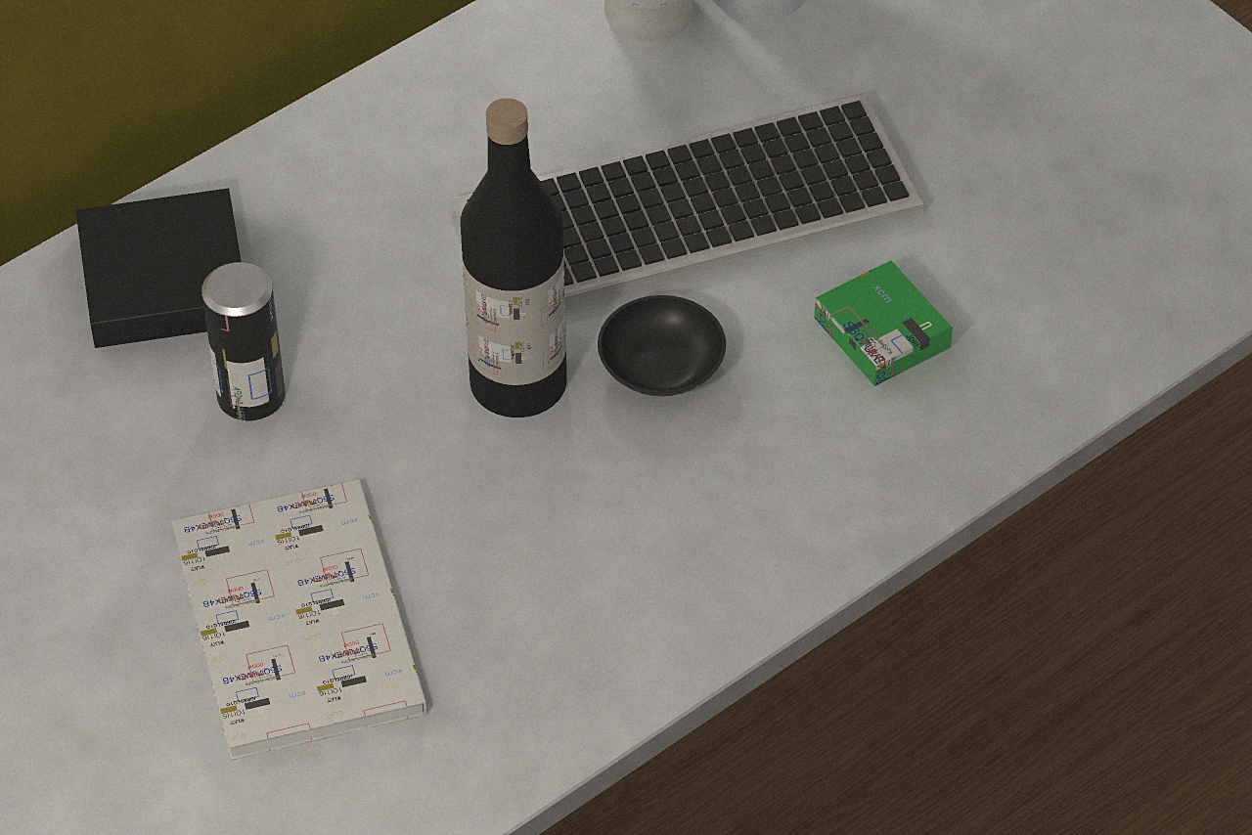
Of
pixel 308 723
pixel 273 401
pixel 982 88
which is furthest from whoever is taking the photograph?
pixel 982 88

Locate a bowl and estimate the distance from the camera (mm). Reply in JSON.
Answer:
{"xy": [661, 345], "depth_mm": 2886}

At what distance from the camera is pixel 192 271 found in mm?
2902

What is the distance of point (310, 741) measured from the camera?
2658 mm

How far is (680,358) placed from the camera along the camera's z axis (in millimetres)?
2878

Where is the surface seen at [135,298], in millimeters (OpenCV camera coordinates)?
(-385, -93, 2884)

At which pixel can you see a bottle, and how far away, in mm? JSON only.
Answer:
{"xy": [514, 277], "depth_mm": 2718}

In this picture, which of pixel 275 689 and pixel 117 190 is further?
pixel 117 190

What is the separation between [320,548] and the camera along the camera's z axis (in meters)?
2.75

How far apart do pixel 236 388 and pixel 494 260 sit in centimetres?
24.5

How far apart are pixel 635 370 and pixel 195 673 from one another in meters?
0.43

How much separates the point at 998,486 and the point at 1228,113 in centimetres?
44.5

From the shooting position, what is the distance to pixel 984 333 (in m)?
2.90

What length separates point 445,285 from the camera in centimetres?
293.2

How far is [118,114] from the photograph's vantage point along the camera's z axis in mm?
3347

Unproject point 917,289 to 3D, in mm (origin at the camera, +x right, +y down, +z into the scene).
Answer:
(230, -100, 2893)

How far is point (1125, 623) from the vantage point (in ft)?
12.10

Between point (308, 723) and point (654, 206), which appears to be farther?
point (654, 206)

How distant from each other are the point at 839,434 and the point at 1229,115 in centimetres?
47.4
